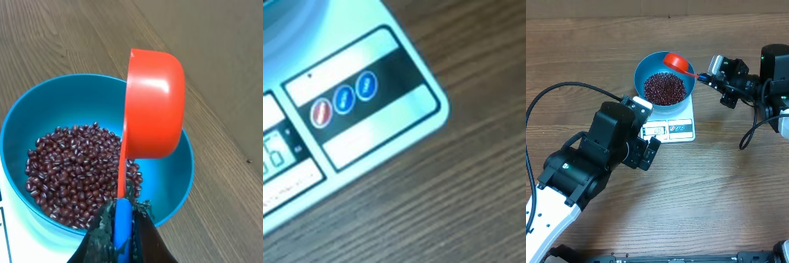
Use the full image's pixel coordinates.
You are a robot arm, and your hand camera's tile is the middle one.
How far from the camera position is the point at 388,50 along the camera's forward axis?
326 mm

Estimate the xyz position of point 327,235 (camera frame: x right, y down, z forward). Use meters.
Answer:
(-0.035, 0.055, 0.309)

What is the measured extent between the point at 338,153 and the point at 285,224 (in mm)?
47

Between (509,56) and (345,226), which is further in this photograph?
(509,56)

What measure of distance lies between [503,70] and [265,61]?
137mm

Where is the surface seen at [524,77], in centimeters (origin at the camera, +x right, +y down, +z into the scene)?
(6.9, -3.0, 36.1)

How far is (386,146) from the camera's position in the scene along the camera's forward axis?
1.035 ft

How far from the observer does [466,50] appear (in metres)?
0.358

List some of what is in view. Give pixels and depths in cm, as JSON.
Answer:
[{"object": "scale", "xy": [381, 102], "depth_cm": 31.9}]

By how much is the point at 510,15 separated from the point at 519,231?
12.6 centimetres

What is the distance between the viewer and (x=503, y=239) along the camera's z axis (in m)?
0.330

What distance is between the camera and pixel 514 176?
341mm

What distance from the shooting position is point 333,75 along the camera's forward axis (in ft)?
1.032

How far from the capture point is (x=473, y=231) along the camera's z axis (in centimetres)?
32.7

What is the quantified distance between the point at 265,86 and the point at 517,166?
0.144m

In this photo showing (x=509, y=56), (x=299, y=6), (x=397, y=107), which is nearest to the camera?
(x=299, y=6)

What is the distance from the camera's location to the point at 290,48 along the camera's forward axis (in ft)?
1.020
